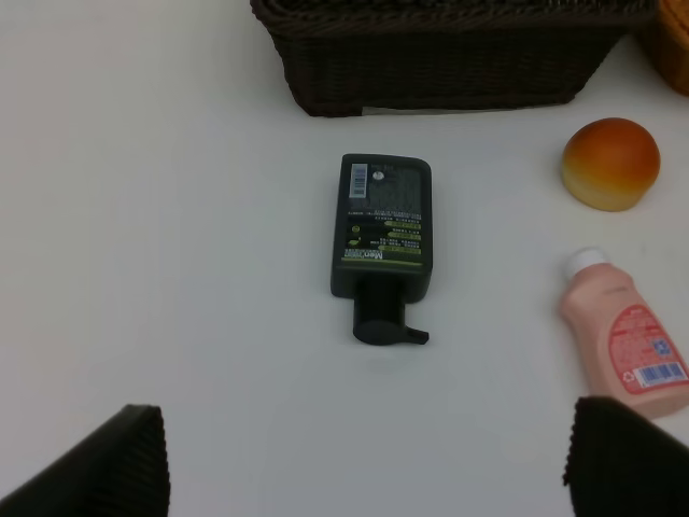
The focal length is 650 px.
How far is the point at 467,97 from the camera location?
522 mm

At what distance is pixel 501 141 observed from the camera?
1.717ft

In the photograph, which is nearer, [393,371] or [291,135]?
[393,371]

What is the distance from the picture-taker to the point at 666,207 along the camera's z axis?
494mm

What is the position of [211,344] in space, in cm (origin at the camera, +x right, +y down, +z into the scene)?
(-8.6, 5.0, 40.5)

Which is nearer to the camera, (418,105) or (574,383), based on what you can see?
(574,383)

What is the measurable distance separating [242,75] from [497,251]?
0.259 meters

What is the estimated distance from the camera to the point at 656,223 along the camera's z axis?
0.484 meters

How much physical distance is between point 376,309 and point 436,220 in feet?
0.365

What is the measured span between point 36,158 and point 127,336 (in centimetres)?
17.0

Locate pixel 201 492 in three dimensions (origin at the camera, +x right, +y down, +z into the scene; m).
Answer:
(-0.080, 0.124, 0.354)

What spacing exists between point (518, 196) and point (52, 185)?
33.8cm

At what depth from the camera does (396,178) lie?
44.7cm

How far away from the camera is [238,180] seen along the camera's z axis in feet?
1.582

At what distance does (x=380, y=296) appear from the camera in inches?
15.66

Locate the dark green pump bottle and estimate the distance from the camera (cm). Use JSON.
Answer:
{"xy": [382, 228], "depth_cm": 41.9}

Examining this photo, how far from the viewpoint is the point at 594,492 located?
0.112 meters

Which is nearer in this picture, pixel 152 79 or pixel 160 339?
pixel 160 339
